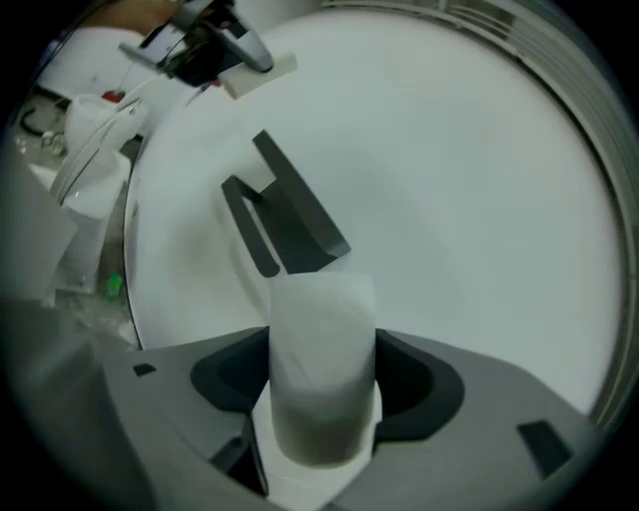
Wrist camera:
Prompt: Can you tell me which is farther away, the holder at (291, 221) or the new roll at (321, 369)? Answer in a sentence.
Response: In this photo, of the holder at (291, 221) and the new roll at (321, 369), the more distant one is the holder.

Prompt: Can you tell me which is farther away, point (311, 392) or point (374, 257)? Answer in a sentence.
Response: In this photo, of point (311, 392) and point (374, 257), the more distant one is point (374, 257).

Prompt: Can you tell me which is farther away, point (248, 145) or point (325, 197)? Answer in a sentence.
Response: In this photo, of point (248, 145) and point (325, 197), the more distant one is point (248, 145).

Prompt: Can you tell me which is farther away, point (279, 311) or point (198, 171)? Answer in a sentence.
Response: In this photo, of point (279, 311) and point (198, 171), the more distant one is point (198, 171).

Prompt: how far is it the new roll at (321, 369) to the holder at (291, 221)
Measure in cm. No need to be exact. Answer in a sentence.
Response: The estimated distance from the holder at (291, 221) to the new roll at (321, 369) is 20 cm.

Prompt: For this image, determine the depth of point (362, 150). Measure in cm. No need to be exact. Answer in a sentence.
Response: From the lens, point (362, 150) is about 23 cm away.

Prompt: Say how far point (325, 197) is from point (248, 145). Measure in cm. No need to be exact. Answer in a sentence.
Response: The straight-line distance between point (325, 197) and point (248, 145) is 25 cm.

